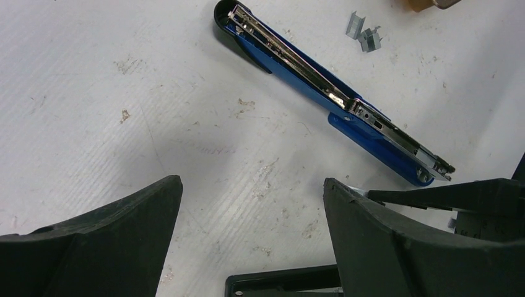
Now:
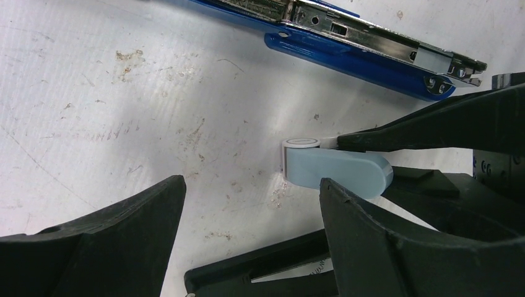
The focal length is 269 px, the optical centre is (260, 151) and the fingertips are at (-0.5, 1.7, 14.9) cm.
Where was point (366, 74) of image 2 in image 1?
[383, 157]
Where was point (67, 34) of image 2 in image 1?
[214, 79]
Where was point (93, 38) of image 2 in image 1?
[229, 86]
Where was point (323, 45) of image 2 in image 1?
[365, 131]
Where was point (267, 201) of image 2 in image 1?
[302, 230]
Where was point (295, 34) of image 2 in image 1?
[353, 120]
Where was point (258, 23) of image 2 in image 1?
[334, 107]
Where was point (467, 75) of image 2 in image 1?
[443, 173]
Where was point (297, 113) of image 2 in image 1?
[336, 171]
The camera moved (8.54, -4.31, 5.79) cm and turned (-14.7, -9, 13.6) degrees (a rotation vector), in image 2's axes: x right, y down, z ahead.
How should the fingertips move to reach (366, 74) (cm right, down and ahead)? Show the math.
Same point in image 1: (383, 157)
Lens distortion: small
With the camera's turn undone = (383, 157) rotated by (14.7, 9, -13.6) degrees = (434, 45)
Shift in x = 434 - 366 = 68 px
Pixels from centre = 434 - 260 = 174 px
Depth = (focal length * move right - pixels from centre * move ahead) / shift = (269 * 8.54 - 174 * 5.79) / 68 = (2297.26 - 1007.46) / 68 = 1289.8 / 68 = 19.0 cm
Right of the camera = (x - centre x) * depth / focal length = (366 - 260) * 19.0 / 269 = 7.5 cm
Down from the camera = (y - centre y) * depth / focal length = (74 - 151) * 19.0 / 269 = -5.4 cm
From the fingertips = (right, down, depth) - fingertips = (7.5, -5.4, 19.0) - (-0.5, 1.7, 14.9) = (8.0, -7.1, 4.1) cm
Between the fingers? no
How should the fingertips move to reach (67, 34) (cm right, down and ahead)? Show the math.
Same point in image 1: (214, 79)
Lens distortion: small
With the camera's turn undone = (214, 79) rotated by (14.7, 9, -13.6) degrees = (228, 10)
Shift in x = 228 - 67 = 161 px
Pixels from centre = 228 - 260 = -32 px
Depth = (focal length * move right - pixels from centre * move ahead) / shift = (269 * 8.54 - (-32) * 5.79) / 161 = (2297.26 - (-185.28)) / 161 = 2482.54 / 161 = 15.4 cm
Right of the camera ≈ -11.2 cm
Down from the camera ≈ -6.8 cm
From the fingertips = (right, down, depth) - fingertips = (-11.2, -6.8, 15.4) - (-0.5, 1.7, 14.9) = (-10.7, -8.5, 0.5) cm
Between the fingers? no
